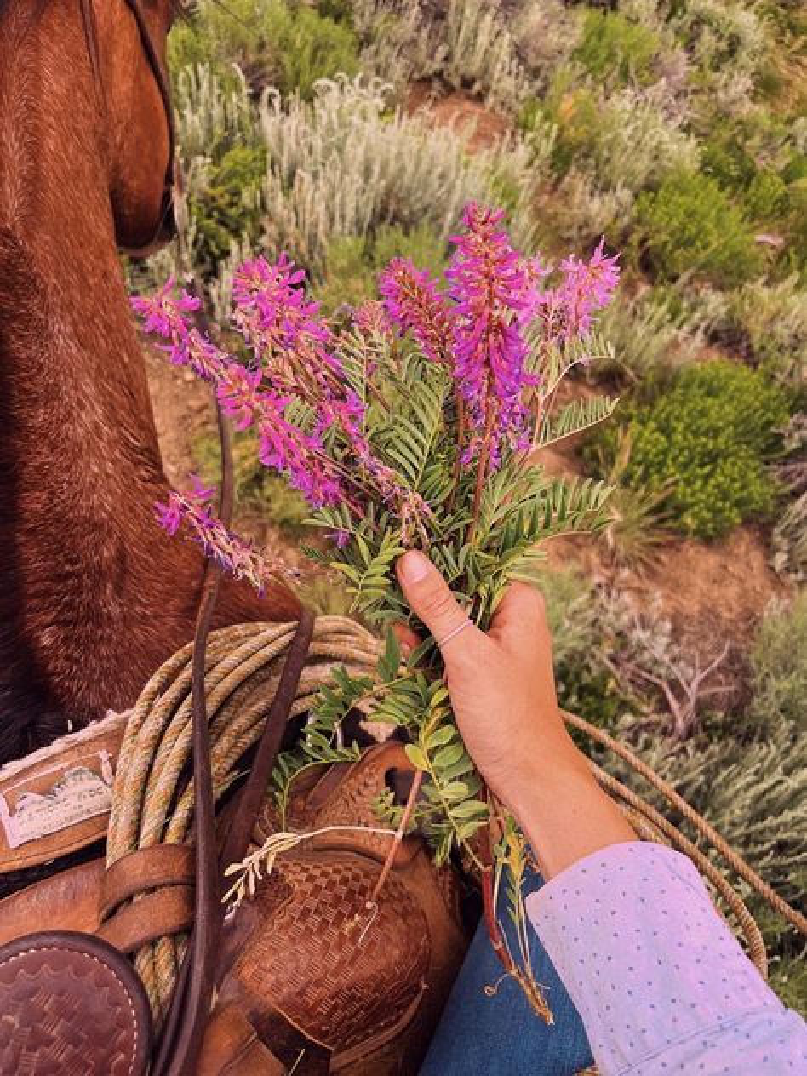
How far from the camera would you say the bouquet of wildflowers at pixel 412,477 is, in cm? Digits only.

56.7

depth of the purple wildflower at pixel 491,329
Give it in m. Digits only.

0.474

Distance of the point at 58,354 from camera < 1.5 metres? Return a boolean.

True

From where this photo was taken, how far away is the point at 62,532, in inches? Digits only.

26.9

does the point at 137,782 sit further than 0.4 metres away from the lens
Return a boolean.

True

